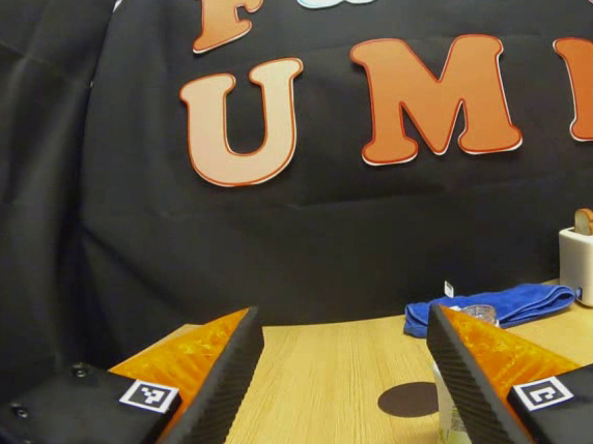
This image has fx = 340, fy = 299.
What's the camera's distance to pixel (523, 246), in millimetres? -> ~582 mm
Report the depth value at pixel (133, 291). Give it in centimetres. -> ~75.9 cm
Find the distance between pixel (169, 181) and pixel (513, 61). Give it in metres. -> ~0.833 m
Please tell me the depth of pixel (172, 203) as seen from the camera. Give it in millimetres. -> ~719 mm
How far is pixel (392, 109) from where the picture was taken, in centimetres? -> ~58.5 cm
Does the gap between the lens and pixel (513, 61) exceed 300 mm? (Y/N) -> Y
